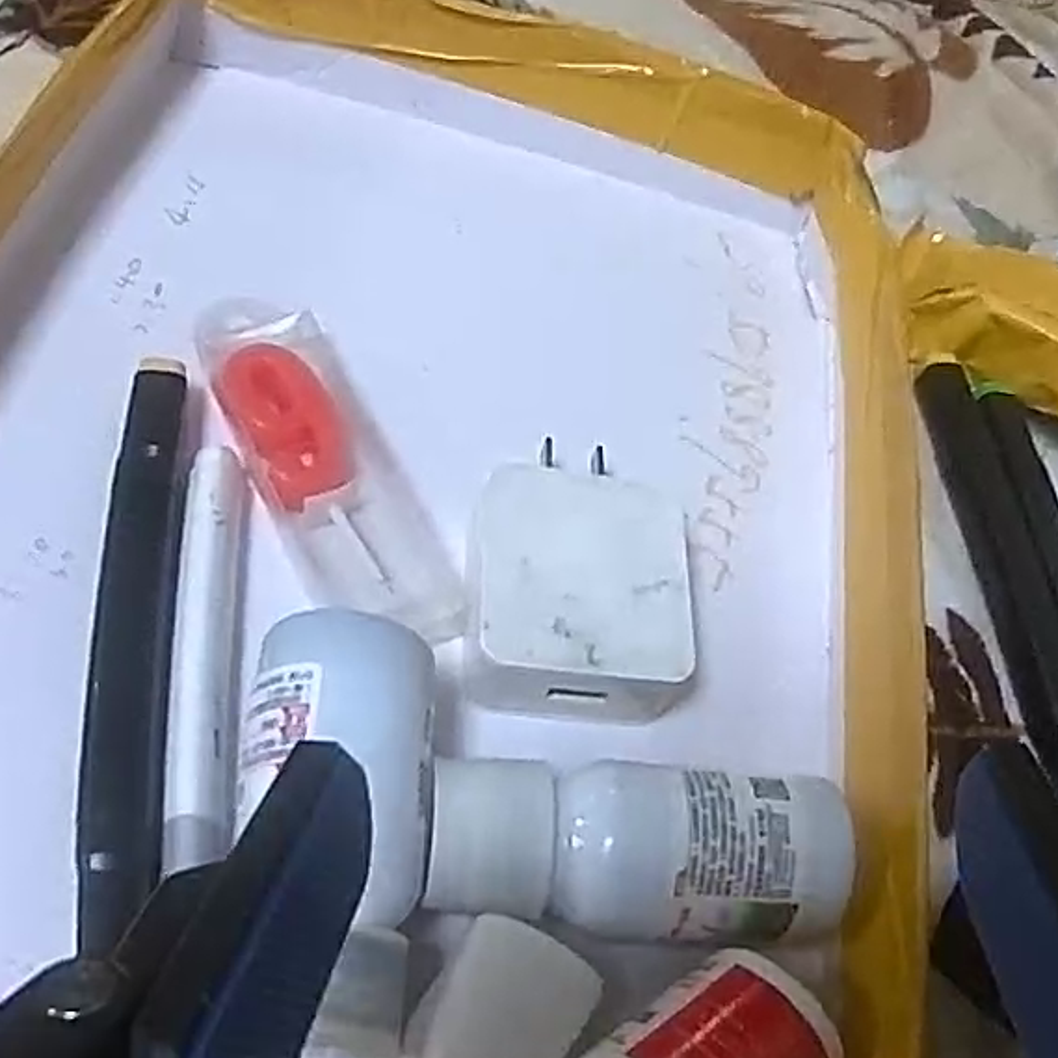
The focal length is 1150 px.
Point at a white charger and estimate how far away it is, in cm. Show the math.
Pixel: (582, 588)
Endpoints: (579, 717), (588, 473)
Size in the image = √((588 − 579)² + (717 − 473)²) = 244 px
Actual size ≈ 5.3 cm
Depth = focal length × actual size / size in the image = 1150 × 5.3 / 244 = 25.0 cm
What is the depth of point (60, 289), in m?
0.260
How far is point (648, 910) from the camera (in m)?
0.193
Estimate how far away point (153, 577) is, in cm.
21.3
